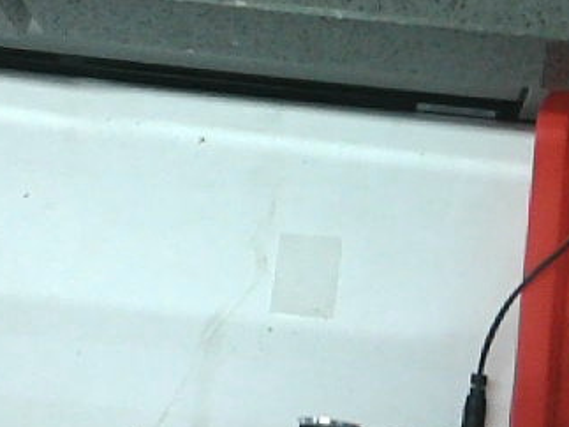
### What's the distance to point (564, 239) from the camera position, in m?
0.388 m

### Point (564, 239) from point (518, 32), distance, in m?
0.100 m

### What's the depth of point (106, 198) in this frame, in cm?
43.4 cm

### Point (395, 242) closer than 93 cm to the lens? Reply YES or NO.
YES

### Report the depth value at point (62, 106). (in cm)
45.4 cm

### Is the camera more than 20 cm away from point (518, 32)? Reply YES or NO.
YES

